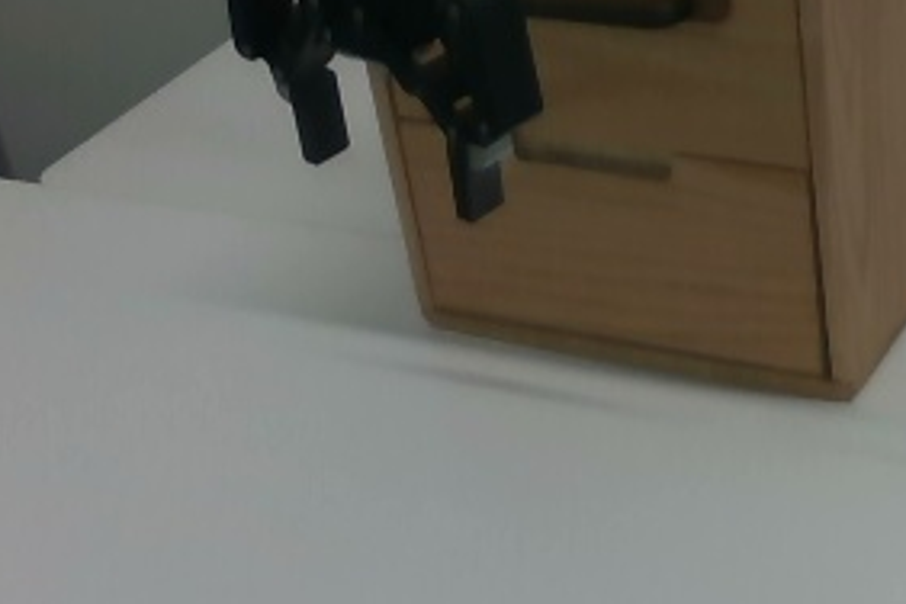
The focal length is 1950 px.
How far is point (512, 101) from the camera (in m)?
0.75
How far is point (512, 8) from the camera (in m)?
0.73
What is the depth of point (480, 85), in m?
0.73
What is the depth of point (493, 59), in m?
0.73
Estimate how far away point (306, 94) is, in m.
0.82
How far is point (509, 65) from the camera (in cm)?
73.4
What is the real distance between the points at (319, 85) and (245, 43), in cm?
3.5
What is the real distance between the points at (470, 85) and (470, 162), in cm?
4.2
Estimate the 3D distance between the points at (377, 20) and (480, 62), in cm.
4.9
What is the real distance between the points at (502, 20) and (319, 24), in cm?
8.8
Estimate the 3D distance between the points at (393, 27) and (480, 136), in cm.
5.3
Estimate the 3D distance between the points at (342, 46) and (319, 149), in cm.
6.8
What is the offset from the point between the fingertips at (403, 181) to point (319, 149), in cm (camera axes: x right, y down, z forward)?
-3.8, -1.5, 1.7
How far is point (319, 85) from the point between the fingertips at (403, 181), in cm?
5.5
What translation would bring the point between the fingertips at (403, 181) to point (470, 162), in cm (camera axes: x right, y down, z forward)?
3.2, -0.3, -4.8
